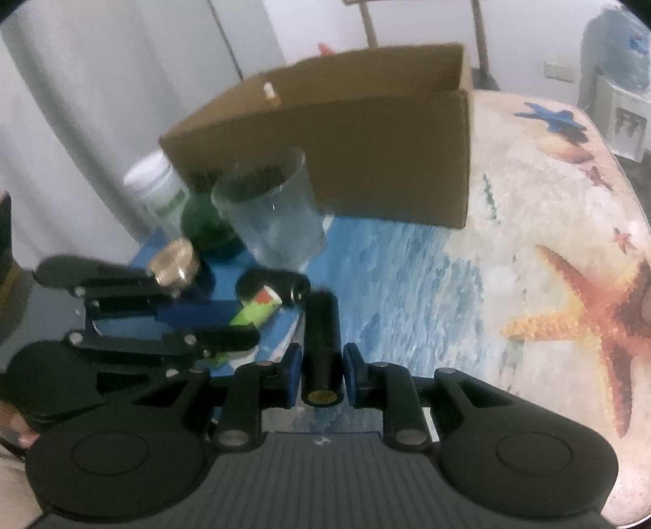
### What depth does the camera see point (488,254) at?
about 20.0 cm

### I need the depth offset of point (195,130) relative to the black cylinder at pixel (322,342), please.
about 9.3 cm

### Give me the range from the camera to point (483,211).
about 22.6 cm

### How far does point (361,292) lie from the point of view of this shot?
about 21.2 cm

### How much is the distance from the black cylinder at pixel (322,342) to point (195,130)?
about 22.7 cm

### Quick one: depth of point (238,210)?
about 19.1 cm

### Where along the depth axis is point (320,336), counting from the camera?
about 15.1 cm

